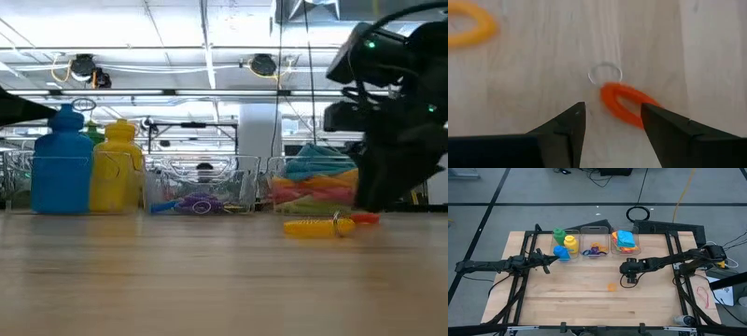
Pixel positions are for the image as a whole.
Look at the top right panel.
how far the spot at column 656, row 137 from the spot at column 609, row 114
Report lengths in mm. Digits only.
Answer:
47
how far the spot at column 685, row 125 from the spot at column 651, row 113
Report lengths in mm. Digits only.
Answer:
24
how far the spot at column 605, row 97 from the spot at column 577, row 124
Report lengths in mm. Digits only.
Answer:
50
